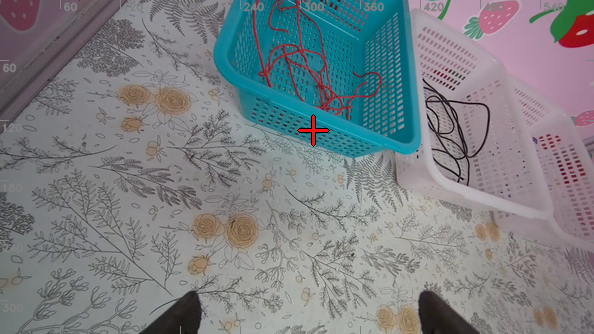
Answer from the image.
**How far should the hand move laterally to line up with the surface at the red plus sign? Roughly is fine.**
right by 5 millimetres

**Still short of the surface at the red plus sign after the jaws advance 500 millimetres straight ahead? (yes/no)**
no

